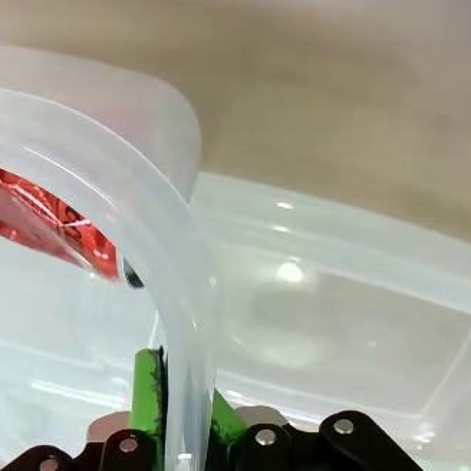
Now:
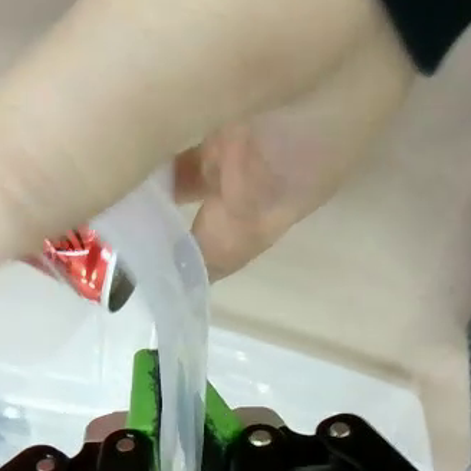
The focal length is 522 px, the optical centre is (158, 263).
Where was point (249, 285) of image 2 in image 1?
[298, 95]
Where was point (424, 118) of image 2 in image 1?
out of view
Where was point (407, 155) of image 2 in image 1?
out of view
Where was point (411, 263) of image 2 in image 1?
out of view
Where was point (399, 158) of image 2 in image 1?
out of view
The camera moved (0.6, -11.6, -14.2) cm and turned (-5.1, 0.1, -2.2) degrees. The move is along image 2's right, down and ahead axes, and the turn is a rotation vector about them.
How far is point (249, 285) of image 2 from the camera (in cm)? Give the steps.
In image 1: (298, 95)
Lens distortion: too large to triangulate
Depth by eye ≈ 37.3 cm
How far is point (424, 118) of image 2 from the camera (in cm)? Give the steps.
In image 1: out of view, so can't triangulate
Depth by eye ≈ 26.6 cm
